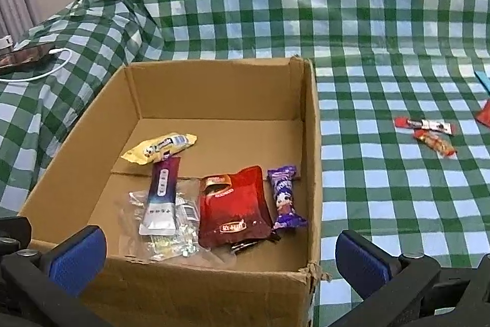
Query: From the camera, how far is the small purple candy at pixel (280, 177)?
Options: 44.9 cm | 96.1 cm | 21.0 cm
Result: 44.9 cm
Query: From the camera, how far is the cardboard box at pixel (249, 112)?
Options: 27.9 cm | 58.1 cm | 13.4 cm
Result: 58.1 cm
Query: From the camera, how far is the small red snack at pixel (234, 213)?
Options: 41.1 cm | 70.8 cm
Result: 41.1 cm
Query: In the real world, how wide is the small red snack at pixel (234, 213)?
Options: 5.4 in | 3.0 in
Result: 3.0 in
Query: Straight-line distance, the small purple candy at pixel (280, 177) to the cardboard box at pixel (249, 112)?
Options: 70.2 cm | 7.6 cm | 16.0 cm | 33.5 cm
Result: 16.0 cm
